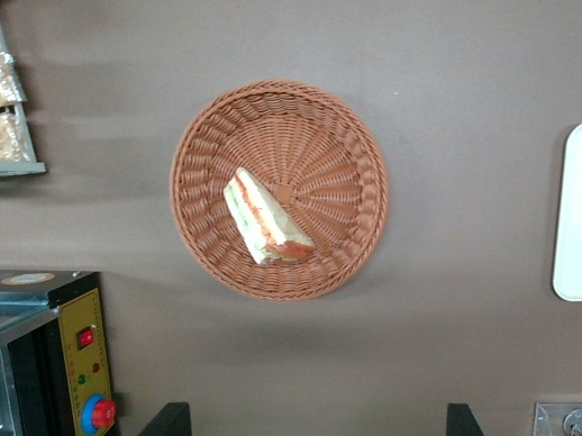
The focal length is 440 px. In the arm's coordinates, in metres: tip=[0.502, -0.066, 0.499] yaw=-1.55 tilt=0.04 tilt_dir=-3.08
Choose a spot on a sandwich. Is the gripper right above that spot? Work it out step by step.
Sandwich: at (264, 218)
Spot straight below the gripper: (343, 239)
Offset right in the picture ≈ -0.099 m
Offset up in the picture ≈ 0.037 m
Picture right, in the arm's axes = (cos(yaw), sin(yaw)) = (cos(-1.55), sin(-1.55)) = (0.021, -1.000)
Picture up, in the arm's axes = (-sin(yaw), cos(yaw)) = (1.000, 0.021)
Move = offset right × picture right + offset up × picture up = -0.099 × (0.021, -1.000) + 0.037 × (1.000, 0.021) = (0.035, 0.100) m
Goal = tip + move = (0.502, -0.066) + (0.035, 0.100) = (0.537, 0.034) m
Distance to move = √(0.035² + 0.100²) = 0.106 m
Lined up (within 0.02 m)? 0.106 ≥ 0.02, so no
